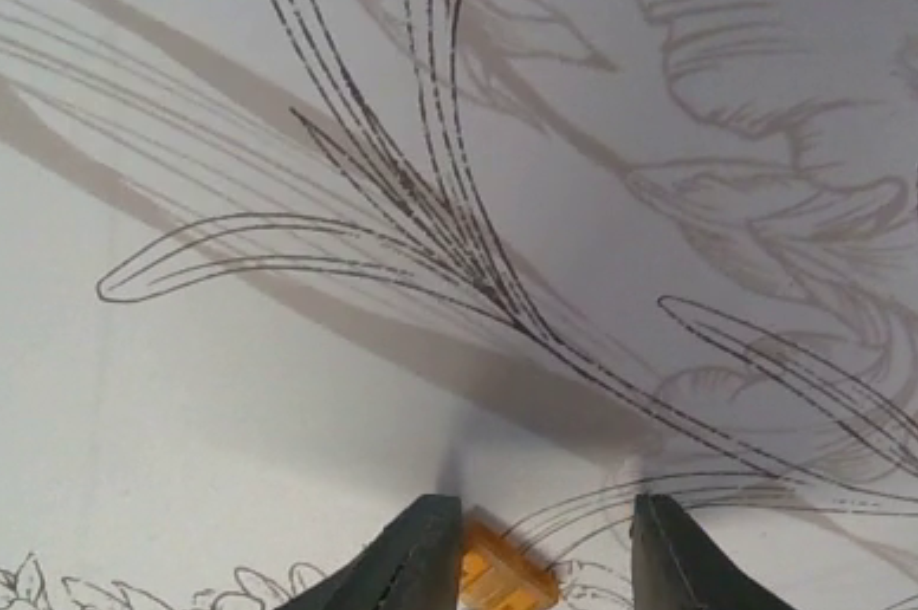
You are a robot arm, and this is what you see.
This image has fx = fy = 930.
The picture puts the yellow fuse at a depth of 15.6 centimetres.
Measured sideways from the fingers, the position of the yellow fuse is 0.3 centimetres to the left.
